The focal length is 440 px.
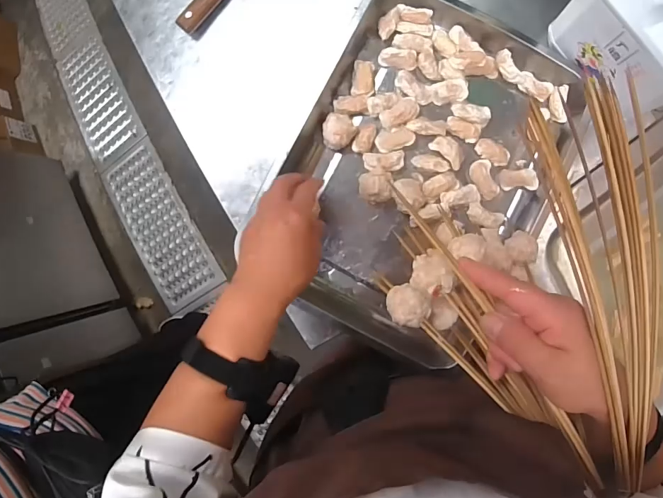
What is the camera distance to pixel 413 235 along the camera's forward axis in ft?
1.656

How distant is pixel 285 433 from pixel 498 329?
29.1cm

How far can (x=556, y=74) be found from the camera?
458 mm

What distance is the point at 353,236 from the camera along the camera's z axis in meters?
0.526

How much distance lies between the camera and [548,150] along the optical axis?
0.762 ft

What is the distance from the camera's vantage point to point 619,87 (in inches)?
15.14

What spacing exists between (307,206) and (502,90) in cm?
28.6

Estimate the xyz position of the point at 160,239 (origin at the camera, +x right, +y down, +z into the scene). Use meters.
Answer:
(-0.612, -0.029, 1.488)

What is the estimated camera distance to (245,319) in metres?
0.356

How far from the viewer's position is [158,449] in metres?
0.303

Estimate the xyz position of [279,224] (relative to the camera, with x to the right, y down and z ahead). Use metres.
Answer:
(-0.046, -0.022, 0.389)

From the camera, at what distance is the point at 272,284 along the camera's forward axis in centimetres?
37.1

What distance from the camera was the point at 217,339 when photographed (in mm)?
352

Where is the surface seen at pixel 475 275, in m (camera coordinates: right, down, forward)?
(0.097, 0.018, 0.284)
